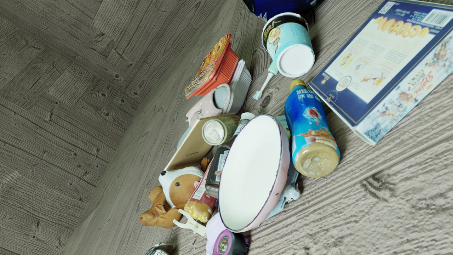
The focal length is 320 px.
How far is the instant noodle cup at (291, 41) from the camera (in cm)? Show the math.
Endpoints: (288, 12), (288, 77)
Actual size ≈ 14.1 cm
Apparent size = 77 - 12 = 65 px
Distance = focal length · actual size / apparent size = 320 · 14.1 / 65 = 69.4 cm
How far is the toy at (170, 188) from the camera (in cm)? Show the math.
Endpoints: (204, 157), (166, 228)
Actual size ≈ 19.5 cm
Apparent size = √((204 - 166)² + (228 - 157)²) = 81 px
Distance = focal length · actual size / apparent size = 320 · 19.5 / 81 = 77.0 cm
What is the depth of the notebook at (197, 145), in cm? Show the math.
Endpoints: (165, 170), (232, 113)
Actual size ≈ 22.1 cm
Apparent size = √((232 - 165)² + (170 - 113)²) = 88 px
Distance = focal length · actual size / apparent size = 320 · 22.1 / 88 = 80.4 cm
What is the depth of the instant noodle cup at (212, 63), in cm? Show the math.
Endpoints: (227, 33), (188, 98)
Actual size ≈ 22.3 cm
Apparent size = √((227 - 188)² + (98 - 33)²) = 76 px
Distance = focal length · actual size / apparent size = 320 · 22.3 / 76 = 93.9 cm
